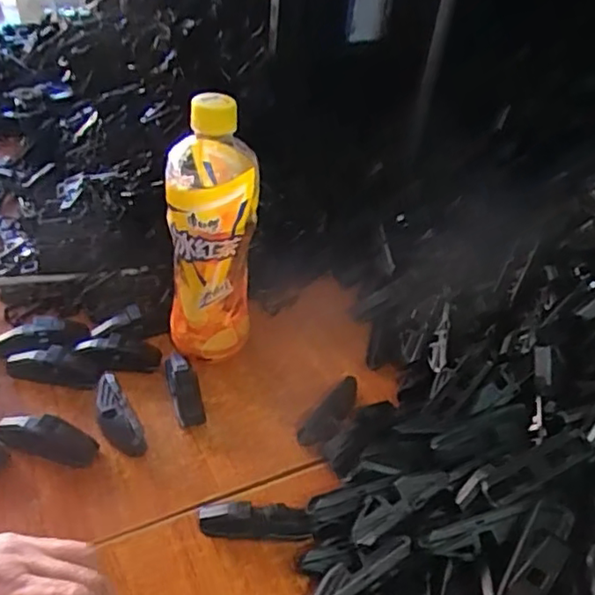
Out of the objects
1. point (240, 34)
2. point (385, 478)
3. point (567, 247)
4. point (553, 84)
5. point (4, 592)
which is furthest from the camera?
point (240, 34)

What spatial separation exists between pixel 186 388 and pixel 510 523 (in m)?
0.24

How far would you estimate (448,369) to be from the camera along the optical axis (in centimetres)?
49.5

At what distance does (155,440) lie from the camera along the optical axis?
45.8 cm

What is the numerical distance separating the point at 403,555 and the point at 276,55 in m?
0.57

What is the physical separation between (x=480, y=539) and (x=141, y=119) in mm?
534

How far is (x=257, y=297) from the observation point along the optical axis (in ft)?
1.92

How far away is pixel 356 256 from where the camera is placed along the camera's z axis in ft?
2.12

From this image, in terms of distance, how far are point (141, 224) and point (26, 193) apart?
16.1 cm

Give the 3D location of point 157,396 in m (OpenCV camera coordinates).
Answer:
(-0.112, 0.079, 0.493)

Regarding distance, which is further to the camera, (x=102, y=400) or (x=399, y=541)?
(x=102, y=400)

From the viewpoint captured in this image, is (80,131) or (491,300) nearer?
(491,300)

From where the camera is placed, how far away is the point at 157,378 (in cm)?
50.3

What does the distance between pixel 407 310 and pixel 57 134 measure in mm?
457

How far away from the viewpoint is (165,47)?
29.08 inches

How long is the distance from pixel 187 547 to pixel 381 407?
0.579 feet

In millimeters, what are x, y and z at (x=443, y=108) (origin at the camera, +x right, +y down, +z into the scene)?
(154, -200, 653)

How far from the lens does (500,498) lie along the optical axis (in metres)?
0.37

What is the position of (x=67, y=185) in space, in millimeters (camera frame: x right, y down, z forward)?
(-231, -113, 621)

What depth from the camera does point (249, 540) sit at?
399 mm

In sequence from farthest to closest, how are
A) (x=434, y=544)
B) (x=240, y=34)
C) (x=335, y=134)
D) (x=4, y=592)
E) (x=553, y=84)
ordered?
(x=335, y=134)
(x=240, y=34)
(x=553, y=84)
(x=434, y=544)
(x=4, y=592)

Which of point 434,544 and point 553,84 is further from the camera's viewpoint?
point 553,84

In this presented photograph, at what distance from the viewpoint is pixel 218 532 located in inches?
15.66
